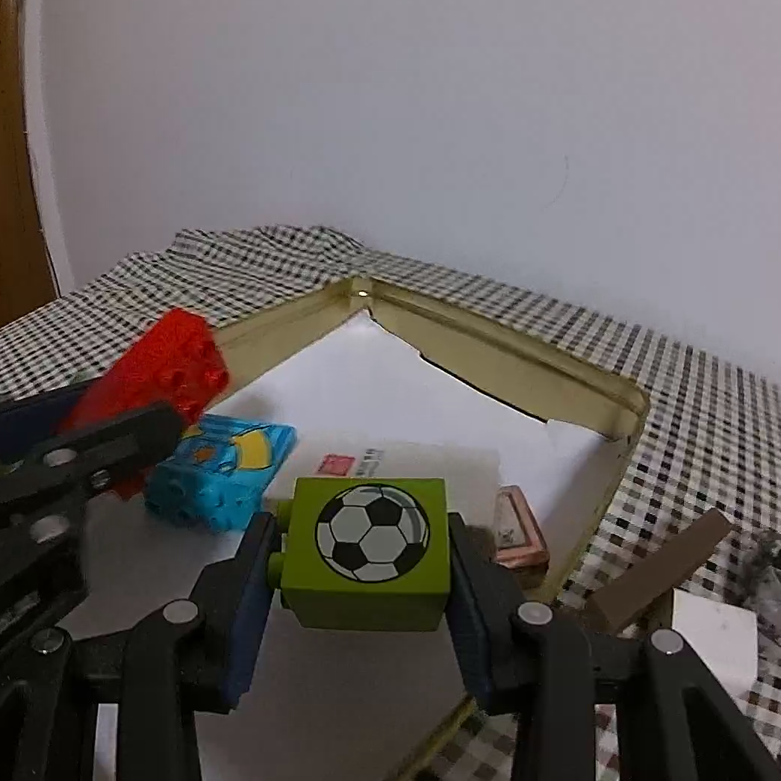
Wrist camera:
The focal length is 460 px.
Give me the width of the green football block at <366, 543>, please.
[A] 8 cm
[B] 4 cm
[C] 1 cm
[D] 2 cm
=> [B]
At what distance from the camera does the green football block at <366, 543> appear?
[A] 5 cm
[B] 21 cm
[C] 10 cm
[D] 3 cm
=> [C]
